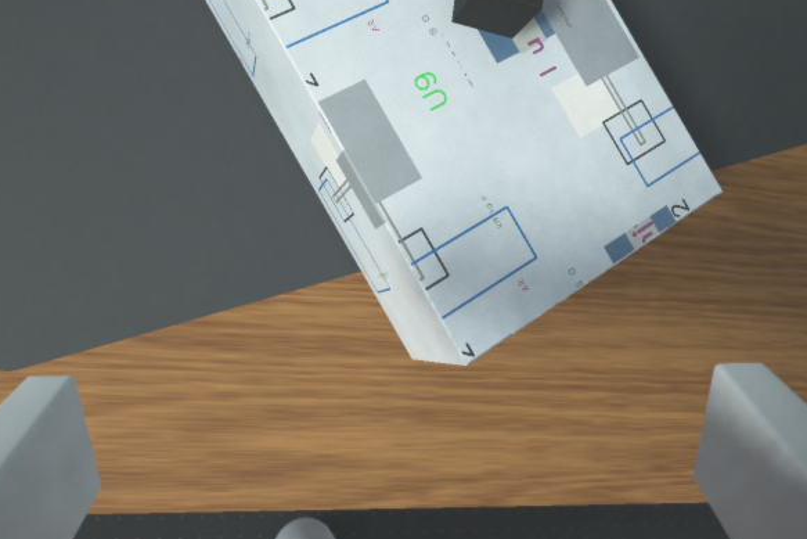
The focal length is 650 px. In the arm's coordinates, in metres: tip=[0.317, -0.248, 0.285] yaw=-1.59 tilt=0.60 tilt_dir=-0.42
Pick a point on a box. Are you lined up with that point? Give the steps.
Box: at (443, 108)
Spot straight below the gripper: (281, 369)
Error right in the image ≈ 0.055 m
Error up in the image ≈ 0.102 m
Image right, in the arm's axes = (cos(yaw), sin(yaw)) = (cos(-1.59), sin(-1.59)) = (-0.019, -1.000)
Image up, in the arm's axes = (-sin(yaw), cos(yaw)) = (1.000, -0.019)
Move = error right · image right + error up · image up = 0.055 · (-0.019, -1.000) + 0.102 · (1.000, -0.019) = (0.101, -0.057) m
Goal = tip + move = (0.317, -0.248) + (0.101, -0.057) = (0.418, -0.305) m
Length of the move = √(0.101² + (-0.057)²) = 0.116 m
Lined up (within 0.02 m)? 0.116 ≥ 0.02, so no
